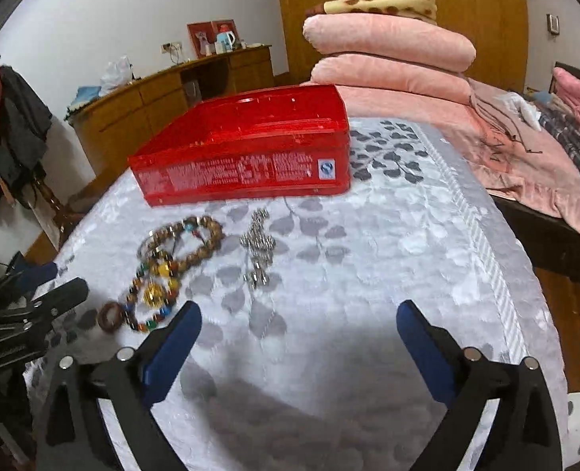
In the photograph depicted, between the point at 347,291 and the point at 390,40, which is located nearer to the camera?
the point at 347,291

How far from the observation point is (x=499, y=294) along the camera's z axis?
0.420ft

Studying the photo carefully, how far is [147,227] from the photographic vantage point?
9.44 inches

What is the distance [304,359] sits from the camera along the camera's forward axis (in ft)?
0.423

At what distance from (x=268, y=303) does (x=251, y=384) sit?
0.056m

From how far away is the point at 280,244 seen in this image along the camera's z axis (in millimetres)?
196

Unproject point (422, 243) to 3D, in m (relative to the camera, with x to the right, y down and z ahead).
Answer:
(0.105, 0.007, 0.175)

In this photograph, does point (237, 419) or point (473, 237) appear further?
point (473, 237)

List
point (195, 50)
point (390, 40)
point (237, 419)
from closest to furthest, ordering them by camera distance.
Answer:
point (237, 419), point (390, 40), point (195, 50)

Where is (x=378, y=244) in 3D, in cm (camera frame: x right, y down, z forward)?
(6.9, 0.7, 18.2)

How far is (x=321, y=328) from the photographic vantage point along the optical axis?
0.142 m

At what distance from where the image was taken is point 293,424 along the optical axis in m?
0.102

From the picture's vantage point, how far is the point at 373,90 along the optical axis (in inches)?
28.52

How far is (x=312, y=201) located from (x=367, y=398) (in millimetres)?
174

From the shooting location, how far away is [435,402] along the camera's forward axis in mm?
94

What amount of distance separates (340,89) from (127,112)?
1306 mm

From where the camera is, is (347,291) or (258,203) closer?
(347,291)

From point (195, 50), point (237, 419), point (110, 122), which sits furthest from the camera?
point (195, 50)

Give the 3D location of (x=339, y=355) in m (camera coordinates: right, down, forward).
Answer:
(0.028, 0.069, 0.128)

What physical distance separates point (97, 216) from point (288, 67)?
4.070 m

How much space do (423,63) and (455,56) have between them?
0.130 meters

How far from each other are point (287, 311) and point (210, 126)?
0.385 m

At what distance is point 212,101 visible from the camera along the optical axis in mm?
371
